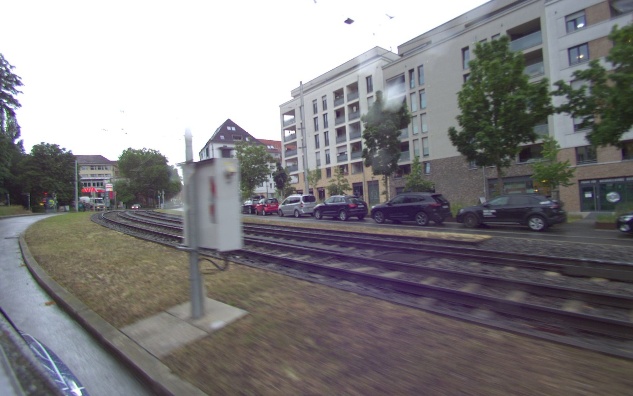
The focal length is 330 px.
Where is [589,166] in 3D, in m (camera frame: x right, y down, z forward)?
(23.86, -2.56, 28.26)

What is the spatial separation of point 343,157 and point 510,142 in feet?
121

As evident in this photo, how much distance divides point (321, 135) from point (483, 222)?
41688mm

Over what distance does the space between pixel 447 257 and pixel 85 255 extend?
848 centimetres

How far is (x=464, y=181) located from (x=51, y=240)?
3617 centimetres

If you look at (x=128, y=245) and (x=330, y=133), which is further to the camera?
(x=330, y=133)

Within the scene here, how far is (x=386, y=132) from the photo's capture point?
69.9 ft

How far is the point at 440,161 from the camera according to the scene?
38553 millimetres

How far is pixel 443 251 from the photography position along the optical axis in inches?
351

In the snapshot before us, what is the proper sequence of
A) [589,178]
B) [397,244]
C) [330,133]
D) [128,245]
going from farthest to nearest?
[330,133] → [589,178] → [397,244] → [128,245]

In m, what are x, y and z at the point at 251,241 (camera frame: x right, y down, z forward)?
(-2.11, 1.51, 11.42)

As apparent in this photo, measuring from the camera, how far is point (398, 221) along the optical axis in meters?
17.7

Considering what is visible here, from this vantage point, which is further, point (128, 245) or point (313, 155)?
point (313, 155)

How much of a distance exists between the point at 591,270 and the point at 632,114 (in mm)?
10598

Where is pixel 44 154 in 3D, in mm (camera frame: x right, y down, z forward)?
(-52436, -8048, 64479)

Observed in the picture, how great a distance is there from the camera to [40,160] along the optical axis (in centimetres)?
6368

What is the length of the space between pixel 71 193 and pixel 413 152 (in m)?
66.2

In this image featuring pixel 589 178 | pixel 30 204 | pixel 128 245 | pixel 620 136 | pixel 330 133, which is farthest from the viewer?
pixel 30 204

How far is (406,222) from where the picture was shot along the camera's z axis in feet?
56.8

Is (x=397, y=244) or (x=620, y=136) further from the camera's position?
(x=620, y=136)

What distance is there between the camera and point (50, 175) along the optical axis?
6614 cm

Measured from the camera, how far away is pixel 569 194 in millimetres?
29326

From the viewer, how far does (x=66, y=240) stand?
11425 millimetres
